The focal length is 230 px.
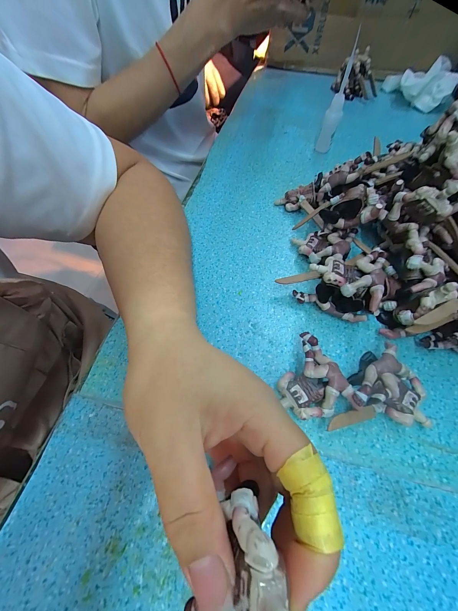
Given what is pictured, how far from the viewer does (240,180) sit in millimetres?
326

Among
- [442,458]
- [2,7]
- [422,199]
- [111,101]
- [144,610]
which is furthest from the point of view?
[111,101]

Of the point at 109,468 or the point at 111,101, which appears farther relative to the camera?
the point at 111,101

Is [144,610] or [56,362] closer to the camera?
[144,610]

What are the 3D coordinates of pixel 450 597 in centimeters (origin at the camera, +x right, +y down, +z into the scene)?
(12.7, 16.8, 13.5)

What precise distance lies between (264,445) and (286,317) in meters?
0.141

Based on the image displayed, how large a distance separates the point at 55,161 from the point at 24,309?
0.394 ft

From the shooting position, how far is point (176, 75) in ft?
0.948

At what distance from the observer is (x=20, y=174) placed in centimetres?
15.7

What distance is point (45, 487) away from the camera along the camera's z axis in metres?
0.162

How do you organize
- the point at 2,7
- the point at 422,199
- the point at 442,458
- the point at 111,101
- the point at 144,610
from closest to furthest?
the point at 144,610
the point at 442,458
the point at 422,199
the point at 2,7
the point at 111,101

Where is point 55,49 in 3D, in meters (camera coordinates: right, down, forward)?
(-0.182, -0.267, 0.245)

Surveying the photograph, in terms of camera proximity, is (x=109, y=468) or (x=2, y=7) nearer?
(x=109, y=468)

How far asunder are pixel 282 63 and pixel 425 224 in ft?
1.662

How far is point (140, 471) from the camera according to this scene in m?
0.166

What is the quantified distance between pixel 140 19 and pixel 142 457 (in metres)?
0.462

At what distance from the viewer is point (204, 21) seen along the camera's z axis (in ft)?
0.867

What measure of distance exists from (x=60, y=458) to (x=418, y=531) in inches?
9.68

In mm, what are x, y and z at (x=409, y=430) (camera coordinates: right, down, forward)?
(136, 94, 176)

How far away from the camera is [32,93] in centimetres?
15.5

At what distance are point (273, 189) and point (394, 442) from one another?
29.9 centimetres

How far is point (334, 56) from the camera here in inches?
17.98

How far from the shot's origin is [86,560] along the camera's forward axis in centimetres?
14.3
